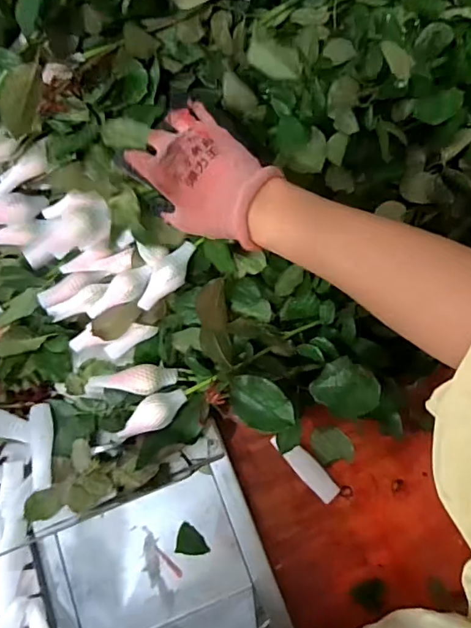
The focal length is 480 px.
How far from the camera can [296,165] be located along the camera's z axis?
1.560 ft

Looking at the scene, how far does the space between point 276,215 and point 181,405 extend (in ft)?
0.800

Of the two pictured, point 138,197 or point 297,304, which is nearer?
point 138,197

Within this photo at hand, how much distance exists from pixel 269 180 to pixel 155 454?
0.300 metres

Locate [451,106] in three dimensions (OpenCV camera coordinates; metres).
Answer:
(0.216, -0.208, 0.483)

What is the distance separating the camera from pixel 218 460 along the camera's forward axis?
0.522m

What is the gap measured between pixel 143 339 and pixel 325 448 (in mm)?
242

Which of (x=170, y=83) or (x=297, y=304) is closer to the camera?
(x=170, y=83)

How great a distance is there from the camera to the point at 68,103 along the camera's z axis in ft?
1.610

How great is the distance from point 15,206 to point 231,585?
1.565ft

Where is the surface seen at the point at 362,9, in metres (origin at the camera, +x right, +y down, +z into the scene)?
(0.133, -0.318, 0.503)

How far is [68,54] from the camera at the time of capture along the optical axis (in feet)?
1.575

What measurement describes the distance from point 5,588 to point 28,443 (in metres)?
0.144

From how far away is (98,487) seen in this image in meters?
0.498

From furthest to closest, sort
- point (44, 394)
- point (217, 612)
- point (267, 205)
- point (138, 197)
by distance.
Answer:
point (44, 394) > point (217, 612) > point (138, 197) > point (267, 205)

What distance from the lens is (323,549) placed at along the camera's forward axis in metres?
0.514

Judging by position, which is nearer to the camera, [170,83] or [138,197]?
[138,197]

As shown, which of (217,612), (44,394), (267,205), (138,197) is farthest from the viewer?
(44,394)

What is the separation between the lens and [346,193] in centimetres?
49.2

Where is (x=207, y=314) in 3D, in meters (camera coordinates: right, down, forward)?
(-0.029, 0.001, 0.492)

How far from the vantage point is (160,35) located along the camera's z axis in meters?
0.506

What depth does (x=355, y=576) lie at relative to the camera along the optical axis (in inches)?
19.81

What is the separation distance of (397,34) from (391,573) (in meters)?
0.529
